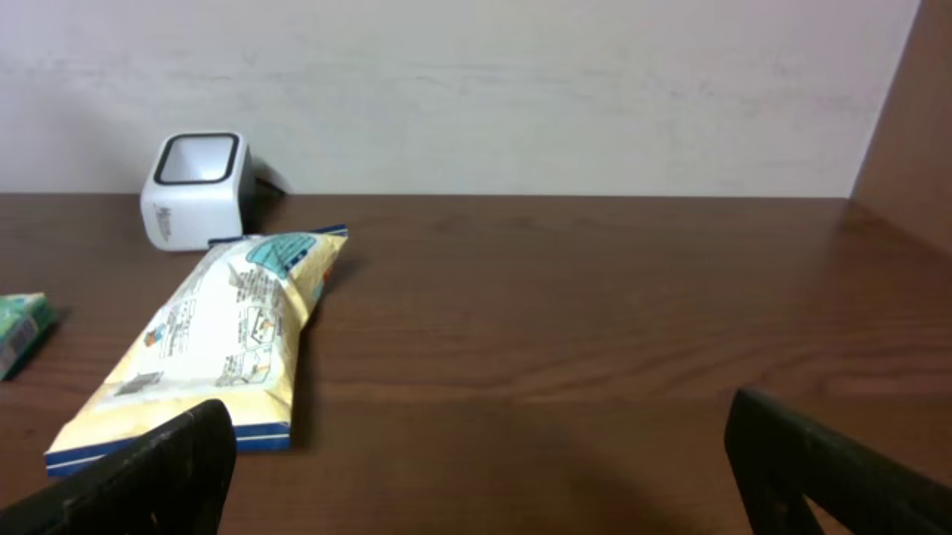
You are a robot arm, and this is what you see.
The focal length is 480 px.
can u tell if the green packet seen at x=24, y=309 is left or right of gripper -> Left, as far as I can tell.
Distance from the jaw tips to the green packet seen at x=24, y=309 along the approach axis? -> 23 cm more.
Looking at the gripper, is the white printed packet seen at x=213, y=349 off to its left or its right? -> Left for the white printed packet seen at x=213, y=349.
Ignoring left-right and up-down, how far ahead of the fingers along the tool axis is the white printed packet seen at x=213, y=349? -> The white printed packet seen at x=213, y=349: 18 cm.
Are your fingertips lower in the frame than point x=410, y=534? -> No.
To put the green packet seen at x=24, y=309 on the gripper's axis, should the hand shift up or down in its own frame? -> It's down.
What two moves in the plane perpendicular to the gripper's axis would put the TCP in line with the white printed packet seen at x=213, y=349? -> Shift 16 cm left and 10 cm down.
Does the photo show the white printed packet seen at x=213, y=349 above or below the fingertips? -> The white printed packet seen at x=213, y=349 appears above the fingertips in the photo.
